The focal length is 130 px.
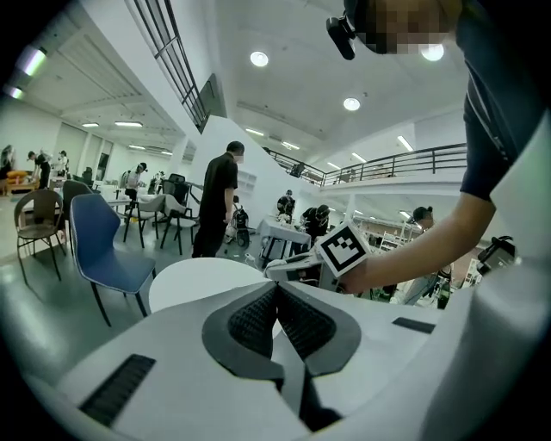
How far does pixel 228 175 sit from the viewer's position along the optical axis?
4.575ft

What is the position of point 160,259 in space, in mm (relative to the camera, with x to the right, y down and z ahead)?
(-1680, 583, 1469)

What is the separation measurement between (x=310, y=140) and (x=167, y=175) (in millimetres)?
8321

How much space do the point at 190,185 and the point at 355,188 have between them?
6242 millimetres

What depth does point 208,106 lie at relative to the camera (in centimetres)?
553.9

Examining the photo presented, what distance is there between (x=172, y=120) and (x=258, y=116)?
243.54 inches

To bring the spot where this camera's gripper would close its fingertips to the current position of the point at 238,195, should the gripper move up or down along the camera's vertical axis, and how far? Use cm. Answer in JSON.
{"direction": "up", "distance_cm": 97.5}

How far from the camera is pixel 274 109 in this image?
6.002 metres

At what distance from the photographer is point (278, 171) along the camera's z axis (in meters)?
5.237

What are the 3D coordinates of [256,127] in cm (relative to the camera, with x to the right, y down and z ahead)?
(-138.9, -647.8, 801.5)

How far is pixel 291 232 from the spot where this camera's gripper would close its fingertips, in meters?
2.157

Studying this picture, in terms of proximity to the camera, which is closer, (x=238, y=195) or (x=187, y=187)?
(x=187, y=187)

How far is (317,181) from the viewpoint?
751.9 centimetres

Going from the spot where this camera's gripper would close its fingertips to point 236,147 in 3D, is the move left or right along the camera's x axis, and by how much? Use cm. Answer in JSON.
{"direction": "left", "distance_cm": 52.9}

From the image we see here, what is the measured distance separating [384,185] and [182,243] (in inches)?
248.79

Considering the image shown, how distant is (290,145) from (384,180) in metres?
7.152

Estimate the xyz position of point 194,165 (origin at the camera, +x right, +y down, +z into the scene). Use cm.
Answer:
(-315.4, -205.8, 427.8)

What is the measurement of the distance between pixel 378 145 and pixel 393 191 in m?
4.135

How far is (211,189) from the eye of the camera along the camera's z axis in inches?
54.50

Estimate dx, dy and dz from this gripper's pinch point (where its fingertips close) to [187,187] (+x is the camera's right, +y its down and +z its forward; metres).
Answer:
(-2.088, -0.804, 2.524)

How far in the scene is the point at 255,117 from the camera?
274.33 inches

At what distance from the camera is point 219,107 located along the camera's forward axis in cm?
572.1

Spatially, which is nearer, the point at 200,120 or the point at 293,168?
the point at 200,120

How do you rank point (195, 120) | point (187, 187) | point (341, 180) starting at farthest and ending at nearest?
point (341, 180) → point (195, 120) → point (187, 187)

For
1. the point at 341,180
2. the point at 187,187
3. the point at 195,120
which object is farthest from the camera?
the point at 341,180

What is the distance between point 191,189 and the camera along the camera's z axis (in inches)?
132.05

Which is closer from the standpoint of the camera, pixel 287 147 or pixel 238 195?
pixel 238 195
